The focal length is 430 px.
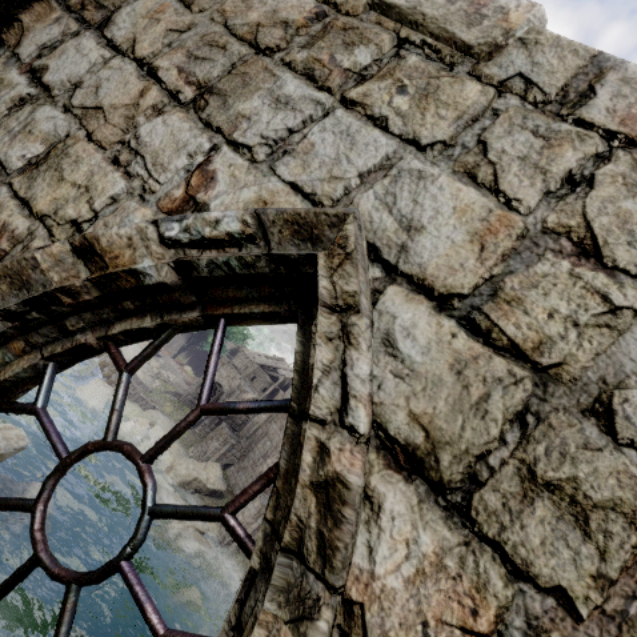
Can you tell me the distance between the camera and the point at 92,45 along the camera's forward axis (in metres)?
2.39

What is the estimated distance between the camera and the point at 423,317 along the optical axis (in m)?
1.30

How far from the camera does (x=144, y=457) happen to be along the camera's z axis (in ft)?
5.03

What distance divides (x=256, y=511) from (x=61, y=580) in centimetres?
2957

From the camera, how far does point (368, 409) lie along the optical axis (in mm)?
1158

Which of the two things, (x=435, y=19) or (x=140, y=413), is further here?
(x=140, y=413)

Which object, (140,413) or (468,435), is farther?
(140,413)

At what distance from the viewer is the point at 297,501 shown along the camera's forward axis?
1.13m

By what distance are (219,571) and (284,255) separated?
2908cm

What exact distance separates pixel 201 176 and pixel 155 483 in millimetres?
1187

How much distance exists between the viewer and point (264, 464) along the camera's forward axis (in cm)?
3511

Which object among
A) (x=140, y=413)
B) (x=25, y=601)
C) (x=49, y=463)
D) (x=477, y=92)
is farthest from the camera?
(x=140, y=413)

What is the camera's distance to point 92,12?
2.54 meters

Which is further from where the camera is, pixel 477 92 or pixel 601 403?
pixel 477 92

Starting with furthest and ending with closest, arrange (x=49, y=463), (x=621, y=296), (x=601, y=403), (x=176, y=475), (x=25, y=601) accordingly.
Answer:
(x=176, y=475)
(x=49, y=463)
(x=25, y=601)
(x=621, y=296)
(x=601, y=403)

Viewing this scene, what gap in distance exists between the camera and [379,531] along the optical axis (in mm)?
1073

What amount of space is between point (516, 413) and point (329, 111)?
1.37 m

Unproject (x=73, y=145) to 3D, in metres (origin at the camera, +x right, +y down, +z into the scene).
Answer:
(-1.11, -0.78, 2.06)

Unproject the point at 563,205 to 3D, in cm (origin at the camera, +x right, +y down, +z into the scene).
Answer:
(79, -36, 134)

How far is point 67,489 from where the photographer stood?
23.0 meters

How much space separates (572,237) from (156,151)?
1671 millimetres

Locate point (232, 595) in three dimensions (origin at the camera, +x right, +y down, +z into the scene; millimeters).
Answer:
(-4925, 16018, 24216)

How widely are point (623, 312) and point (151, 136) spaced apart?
195 centimetres
